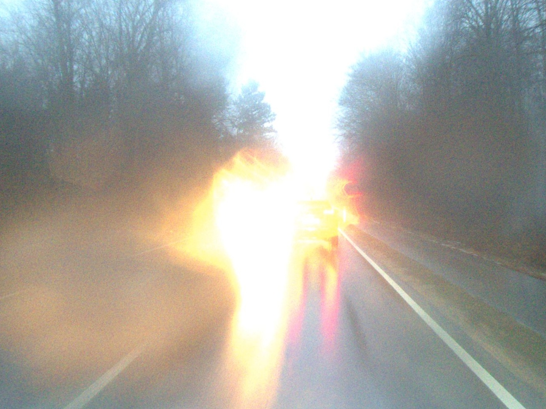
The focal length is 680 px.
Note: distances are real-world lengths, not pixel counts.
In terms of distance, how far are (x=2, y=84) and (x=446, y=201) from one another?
24.8 m

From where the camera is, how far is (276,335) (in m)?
7.70

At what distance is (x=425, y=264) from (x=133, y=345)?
35.2 feet

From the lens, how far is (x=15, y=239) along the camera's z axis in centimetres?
2662

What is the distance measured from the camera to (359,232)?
68.2ft

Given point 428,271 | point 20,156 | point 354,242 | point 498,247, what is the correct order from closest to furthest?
1. point 428,271
2. point 354,242
3. point 498,247
4. point 20,156

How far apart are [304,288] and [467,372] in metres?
14.8

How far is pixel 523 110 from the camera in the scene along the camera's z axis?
26272 mm

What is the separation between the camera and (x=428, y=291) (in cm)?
1196

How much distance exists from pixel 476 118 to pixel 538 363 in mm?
39513

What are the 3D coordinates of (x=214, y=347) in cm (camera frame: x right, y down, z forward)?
(-61, 142, 717)

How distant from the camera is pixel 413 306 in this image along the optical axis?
402 inches

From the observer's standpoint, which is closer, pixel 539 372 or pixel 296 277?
pixel 539 372

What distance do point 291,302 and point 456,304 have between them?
11039 millimetres

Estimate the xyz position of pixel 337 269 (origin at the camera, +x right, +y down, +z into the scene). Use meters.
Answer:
(1.98, 1.90, 20.95)

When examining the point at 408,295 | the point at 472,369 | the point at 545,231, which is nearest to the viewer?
the point at 472,369

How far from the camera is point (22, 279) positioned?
14926 mm

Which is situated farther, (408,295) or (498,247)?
(498,247)

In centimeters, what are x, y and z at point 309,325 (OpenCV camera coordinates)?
(113, 349, 2071)

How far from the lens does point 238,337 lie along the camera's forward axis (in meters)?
7.68

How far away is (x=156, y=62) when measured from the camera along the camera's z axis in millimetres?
55747

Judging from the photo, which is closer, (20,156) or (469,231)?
(20,156)

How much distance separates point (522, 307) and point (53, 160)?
4352 centimetres
